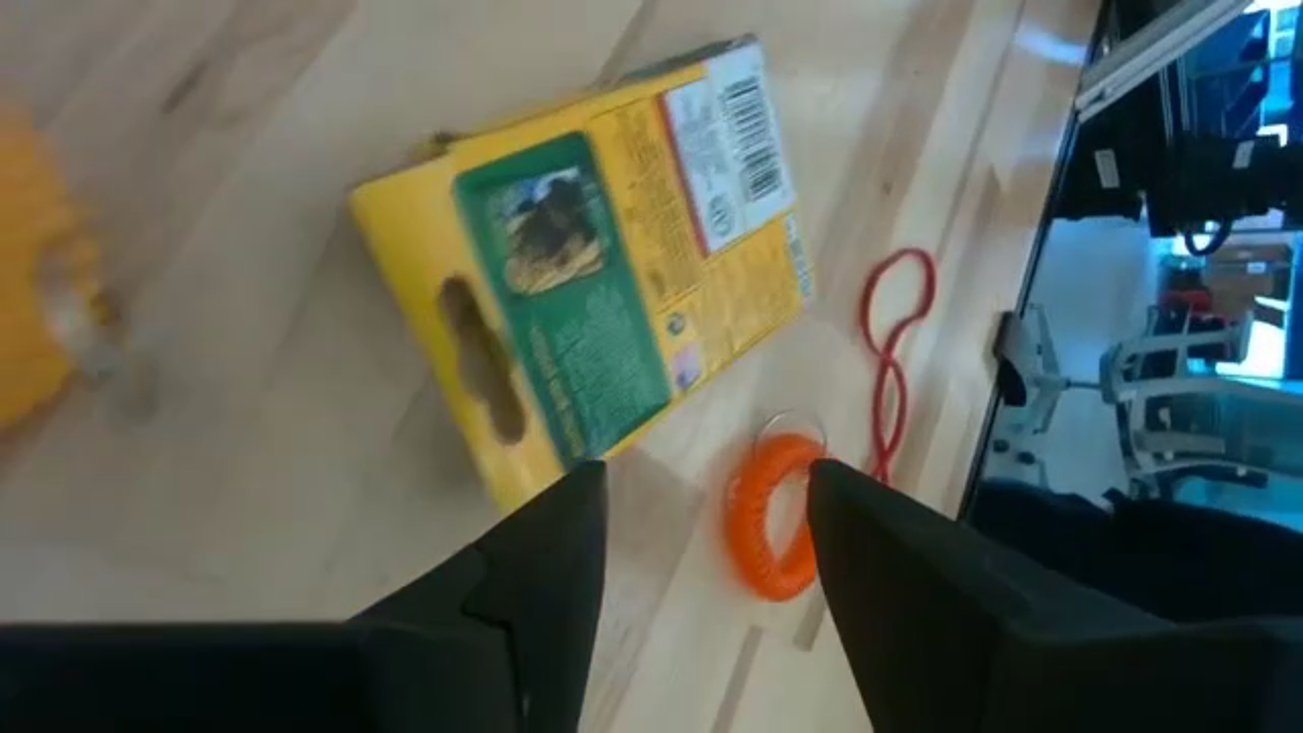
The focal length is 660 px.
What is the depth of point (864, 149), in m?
0.226
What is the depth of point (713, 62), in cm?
15.4
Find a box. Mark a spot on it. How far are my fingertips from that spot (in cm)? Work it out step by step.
Where the fingertips would meet: at (716, 487), depth ≈ 11.0 cm
Box: at (585, 241), depth ≈ 13.1 cm
Forward = object depth - fingertip depth = 13.1 - 11.0 = 2.1 cm
Right of the fingertips ≈ -2.4 cm
Down from the fingertips ≈ -4.5 cm
Distance = √(forward² + right² + down²) = √(2.1² + (-2.4)² + (-4.5)²) = 5.5 cm
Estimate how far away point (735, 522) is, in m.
0.191
